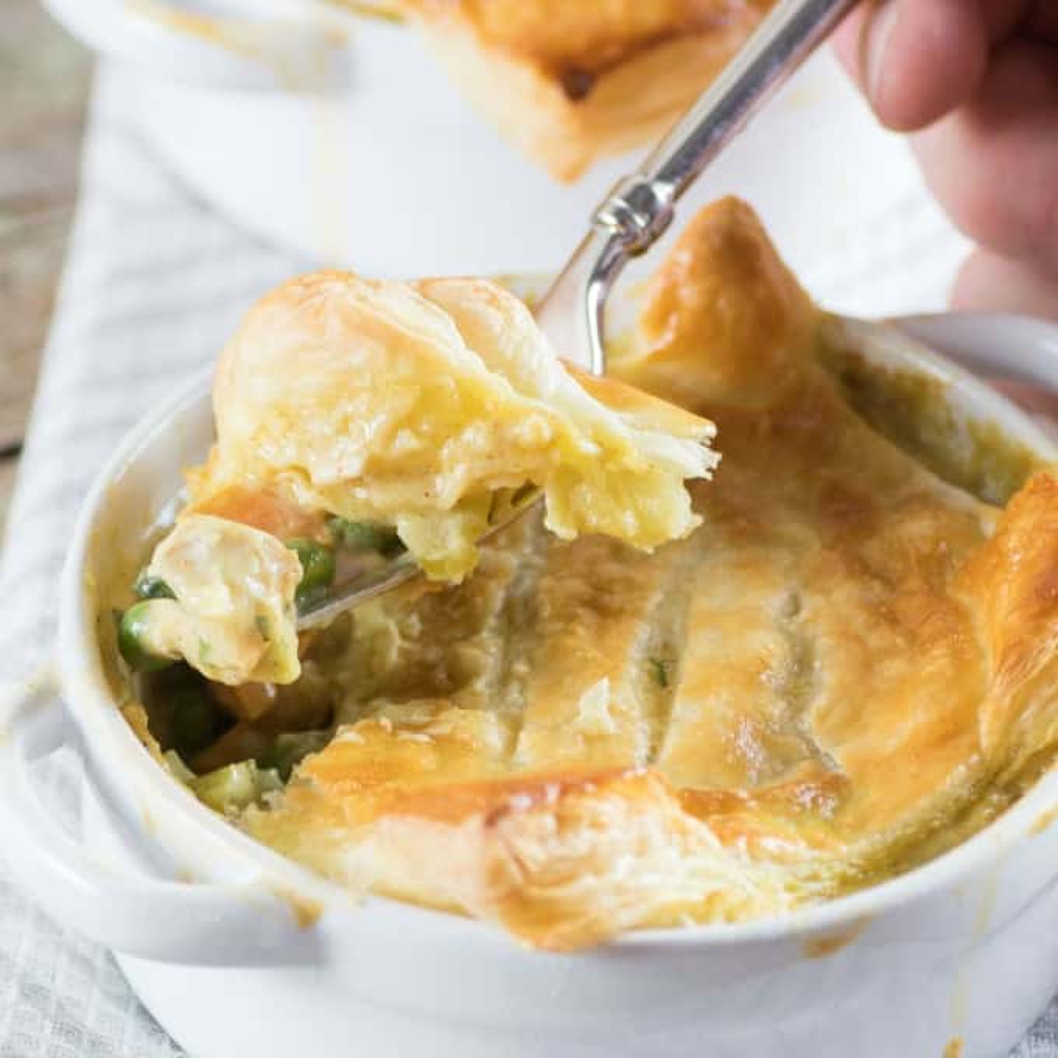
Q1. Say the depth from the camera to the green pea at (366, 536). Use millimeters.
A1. 326 mm.

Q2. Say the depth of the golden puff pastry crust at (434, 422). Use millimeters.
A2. 308 mm.

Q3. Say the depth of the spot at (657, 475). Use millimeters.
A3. 316 mm.

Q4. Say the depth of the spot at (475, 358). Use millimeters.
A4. 312 mm.

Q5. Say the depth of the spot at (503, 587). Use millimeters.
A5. 334 mm.

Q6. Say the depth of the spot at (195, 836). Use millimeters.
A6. 290 mm.

